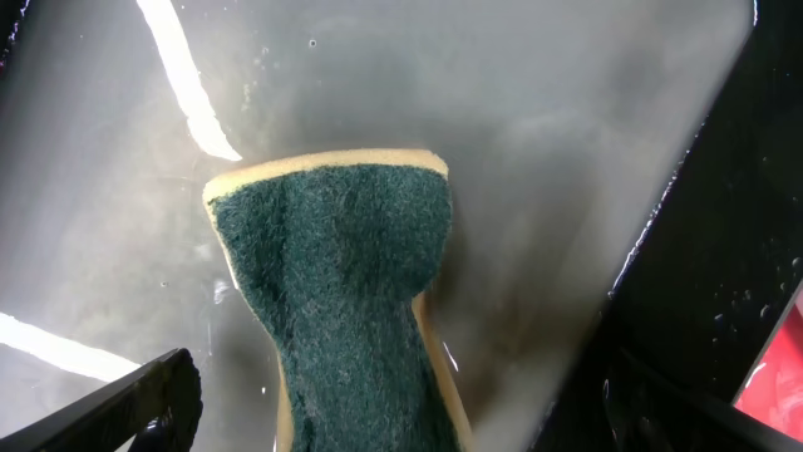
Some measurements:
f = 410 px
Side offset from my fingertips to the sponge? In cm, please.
Left by 1.4 centimeters.
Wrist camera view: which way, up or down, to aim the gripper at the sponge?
Up.
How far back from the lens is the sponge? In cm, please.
Approx. 8.6 centimeters.
